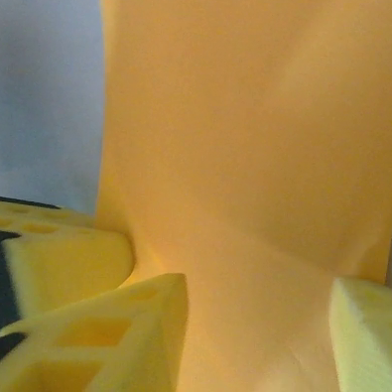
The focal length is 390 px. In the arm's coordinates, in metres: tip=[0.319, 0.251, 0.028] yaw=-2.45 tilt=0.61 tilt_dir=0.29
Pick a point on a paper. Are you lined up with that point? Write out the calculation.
Paper: at (266, 84)
Going straight down, the gripper lands at: (289, 267)
Gap right in the image ≈ -0.007 m
Gap up in the image ≈ 0.049 m
Image right, in the arm's axes = (cos(yaw), sin(yaw)) = (cos(-2.45), sin(-2.45)) = (-0.770, -0.638)
Image up, in the arm's axes = (-sin(yaw), cos(yaw)) = (0.638, -0.770)
Move = gap right × image right + gap up × image up = -0.007 × (-0.770, -0.638) + 0.049 × (0.638, -0.770) = (0.037, -0.033) m
Target = tip + move = (0.319, 0.251) + (0.037, -0.033) = (0.356, 0.218) m
Length of the move = √(0.037² + (-0.033)²) = 0.050 m
Lined up (within 0.02 m)? 0.050 ≥ 0.02, so no
